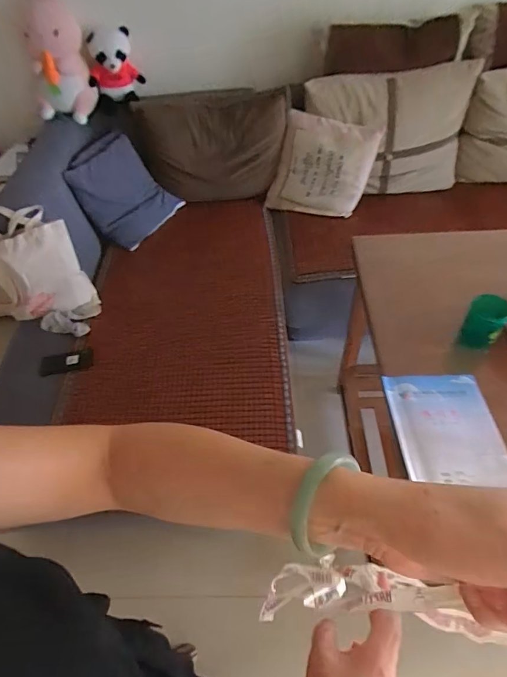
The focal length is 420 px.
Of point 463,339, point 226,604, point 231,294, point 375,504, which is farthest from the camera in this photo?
point 231,294

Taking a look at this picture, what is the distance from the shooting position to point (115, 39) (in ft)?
5.487

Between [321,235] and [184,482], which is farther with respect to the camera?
[321,235]

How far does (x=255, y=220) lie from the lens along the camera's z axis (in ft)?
5.843

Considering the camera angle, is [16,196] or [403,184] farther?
[403,184]

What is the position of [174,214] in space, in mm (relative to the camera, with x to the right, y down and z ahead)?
(-343, -532, 1844)

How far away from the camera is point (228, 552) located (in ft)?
4.300

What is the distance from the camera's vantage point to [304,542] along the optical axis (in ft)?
0.859

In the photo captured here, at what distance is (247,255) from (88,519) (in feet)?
3.666

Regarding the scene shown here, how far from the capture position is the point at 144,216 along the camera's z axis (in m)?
1.703

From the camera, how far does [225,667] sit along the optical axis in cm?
112.3

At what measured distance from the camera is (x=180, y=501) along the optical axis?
11.87 inches

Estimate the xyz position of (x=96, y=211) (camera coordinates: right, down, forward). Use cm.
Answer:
(-61.0, -49.2, 165.5)

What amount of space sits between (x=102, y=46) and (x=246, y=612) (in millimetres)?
2004

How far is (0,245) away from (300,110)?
123.2cm

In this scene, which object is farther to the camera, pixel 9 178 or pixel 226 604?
pixel 9 178

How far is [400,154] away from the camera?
172.1cm

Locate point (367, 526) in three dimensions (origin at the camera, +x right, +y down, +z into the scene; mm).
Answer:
(63, 103, 231)

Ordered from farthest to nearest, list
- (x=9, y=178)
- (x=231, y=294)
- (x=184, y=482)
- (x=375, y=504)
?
(x=9, y=178), (x=231, y=294), (x=184, y=482), (x=375, y=504)

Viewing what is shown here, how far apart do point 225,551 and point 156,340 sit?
0.712 m

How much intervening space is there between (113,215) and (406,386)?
1.304m

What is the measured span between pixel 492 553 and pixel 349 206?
1.714 meters

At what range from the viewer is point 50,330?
1.367 metres
